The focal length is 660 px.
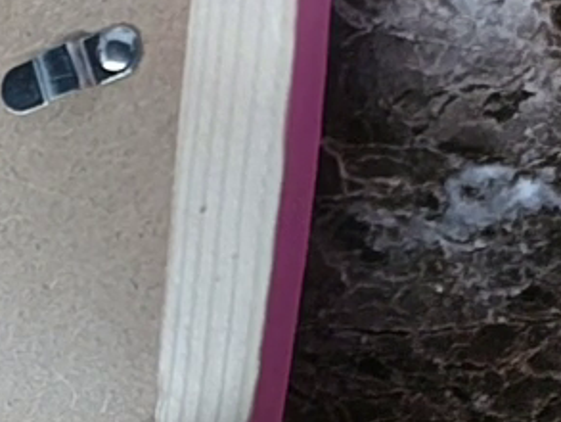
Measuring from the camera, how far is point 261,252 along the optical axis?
0.083 m

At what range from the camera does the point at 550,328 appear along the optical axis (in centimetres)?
9.2

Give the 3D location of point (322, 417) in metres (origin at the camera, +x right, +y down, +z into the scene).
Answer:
(0.007, 0.033, 0.103)

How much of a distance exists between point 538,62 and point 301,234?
42mm

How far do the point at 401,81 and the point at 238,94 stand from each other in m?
0.027

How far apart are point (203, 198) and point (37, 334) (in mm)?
46

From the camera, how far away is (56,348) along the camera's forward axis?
4.16 inches

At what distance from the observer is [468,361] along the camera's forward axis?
96mm

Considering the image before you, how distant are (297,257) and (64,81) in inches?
1.81

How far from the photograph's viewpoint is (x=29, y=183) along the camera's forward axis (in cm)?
10.4

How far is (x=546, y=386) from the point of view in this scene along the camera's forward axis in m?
0.093

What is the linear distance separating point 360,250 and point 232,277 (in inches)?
0.93

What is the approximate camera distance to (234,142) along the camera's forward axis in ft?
0.269

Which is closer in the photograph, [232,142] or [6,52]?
[232,142]

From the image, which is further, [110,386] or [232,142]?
[110,386]

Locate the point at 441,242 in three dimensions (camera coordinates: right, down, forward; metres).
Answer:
(0.024, 0.005, 0.095)

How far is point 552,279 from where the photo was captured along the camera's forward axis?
0.298 ft

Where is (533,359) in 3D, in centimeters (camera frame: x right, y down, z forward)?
(3.8, 2.3, 9.3)

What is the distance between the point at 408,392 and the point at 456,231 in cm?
2.6

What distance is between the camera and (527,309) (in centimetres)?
9.2
